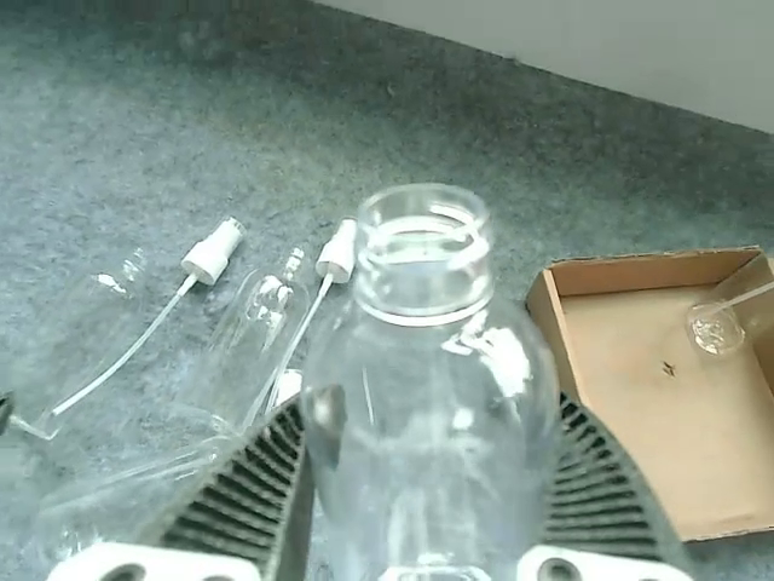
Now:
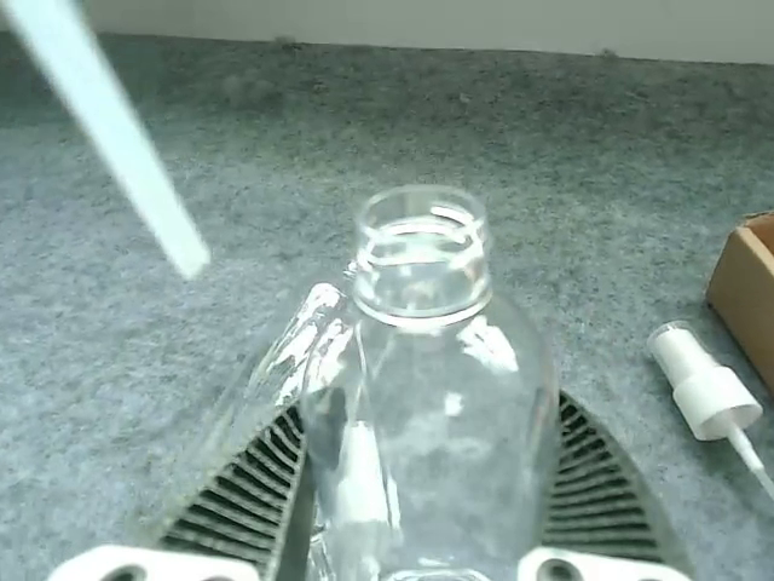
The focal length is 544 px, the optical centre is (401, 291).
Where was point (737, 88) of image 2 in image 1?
[597, 120]
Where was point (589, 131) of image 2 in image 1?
[482, 141]
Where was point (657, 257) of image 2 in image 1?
[503, 264]
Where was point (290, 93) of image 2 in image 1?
[240, 51]
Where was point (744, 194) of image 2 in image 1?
[573, 219]
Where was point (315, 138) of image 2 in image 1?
[261, 108]
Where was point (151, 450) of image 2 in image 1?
[144, 377]
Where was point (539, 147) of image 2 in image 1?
[444, 150]
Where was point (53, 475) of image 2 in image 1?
[72, 390]
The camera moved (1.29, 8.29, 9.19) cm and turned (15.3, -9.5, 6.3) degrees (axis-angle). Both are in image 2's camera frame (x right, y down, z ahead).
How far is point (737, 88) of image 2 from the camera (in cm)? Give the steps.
Same point in image 1: (597, 120)
Lens distortion: small
Corrected for the turn = (597, 120) rotated by (-15.3, 9.5, -6.3) degrees = (680, 238)
Disparity in y = 238 - 88 = 150 px
Pixels from centre = 238 - 291 = -53 px
Depth = (focal length * move down - pixels from centre * move ahead) / disparity = (544 * 8.29 - (-53) * 9.19) / 150 = (4509.76 - (-487.07)) / 150 = 4996.83 / 150 = 33.3 cm
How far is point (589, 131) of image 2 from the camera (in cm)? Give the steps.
Same point in image 1: (482, 141)
Lens distortion: small
Corrected for the turn = (482, 141) rotated by (-15.3, 9.5, -6.3) degrees = (563, 274)
Disparity in y = 274 - 131 = 143 px
Pixels from centre = 274 - 291 = -17 px
Depth = (focal length * move down - pixels from centre * move ahead) / disparity = (544 * 8.29 - (-17) * 9.19) / 143 = (4509.76 - (-156.23)) / 143 = 4665.99 / 143 = 32.6 cm
